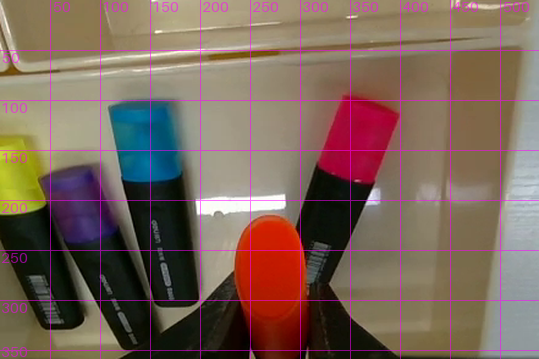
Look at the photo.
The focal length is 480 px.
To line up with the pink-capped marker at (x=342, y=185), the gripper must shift right.
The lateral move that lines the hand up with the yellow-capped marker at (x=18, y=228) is thirteen centimetres to the left.
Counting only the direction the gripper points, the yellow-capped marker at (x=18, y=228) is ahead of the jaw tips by six centimetres.
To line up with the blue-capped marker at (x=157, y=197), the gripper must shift left.
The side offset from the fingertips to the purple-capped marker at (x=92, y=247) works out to nine centimetres to the left.
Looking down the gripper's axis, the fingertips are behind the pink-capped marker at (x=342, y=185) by seven centimetres.
